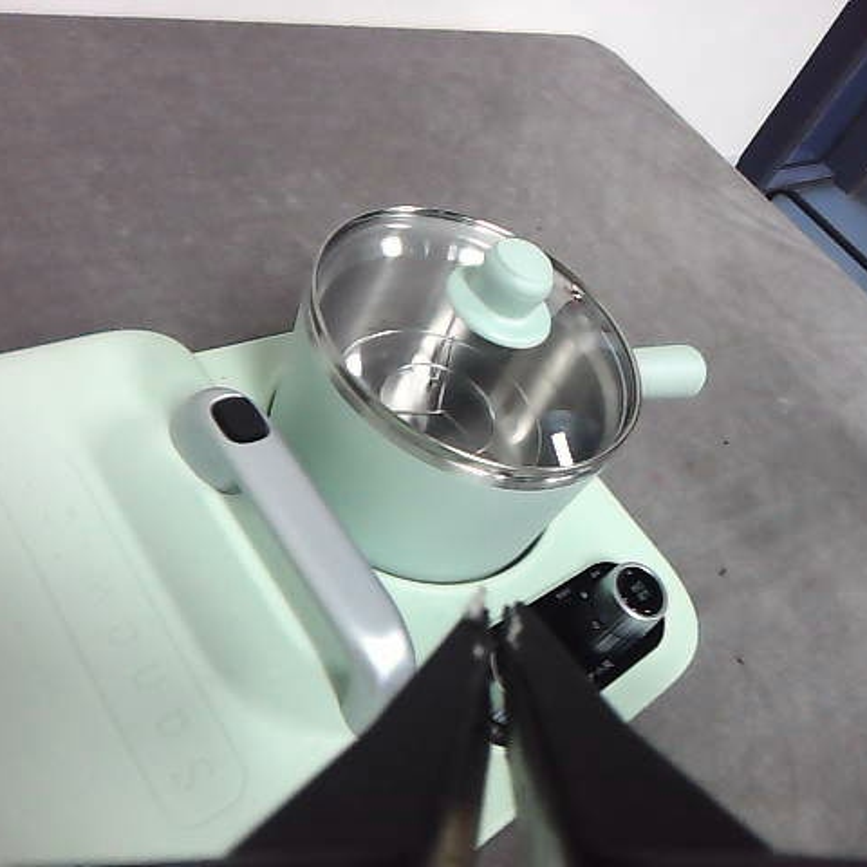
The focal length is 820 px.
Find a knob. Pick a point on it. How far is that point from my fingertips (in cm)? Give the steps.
Where the fingertips would meet: at (504, 631), depth: about 12.3 cm
Knob: at (631, 596), depth: about 39.8 cm
Forward = object depth - fingertip depth = 39.8 - 12.3 = 27.5 cm
Right of the fingertips: about 6.4 cm
Down from the fingertips: about 4.9 cm
Distance = sqrt(forward^2 + right^2 + down^2) = sqrt(27.5^2 + 6.4^2 + 4.9^2) = 28.7 cm
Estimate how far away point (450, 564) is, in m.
0.370
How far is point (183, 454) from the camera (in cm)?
32.5
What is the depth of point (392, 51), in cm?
80.4
